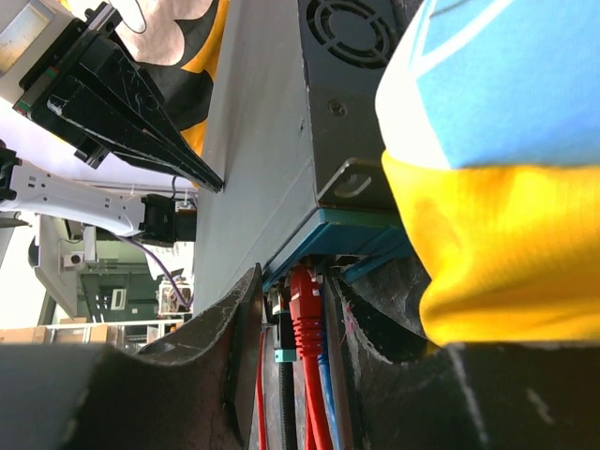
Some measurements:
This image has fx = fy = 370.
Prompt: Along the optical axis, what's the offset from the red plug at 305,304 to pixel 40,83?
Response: Approx. 5.5 cm

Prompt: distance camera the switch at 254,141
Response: Approx. 18.9 cm

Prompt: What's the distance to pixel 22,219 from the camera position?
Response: Approx. 86.0 cm

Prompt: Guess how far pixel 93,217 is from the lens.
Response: Approx. 55.7 cm

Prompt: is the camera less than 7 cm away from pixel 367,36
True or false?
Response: False

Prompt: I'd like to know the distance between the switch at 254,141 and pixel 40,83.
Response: Approx. 12.0 cm

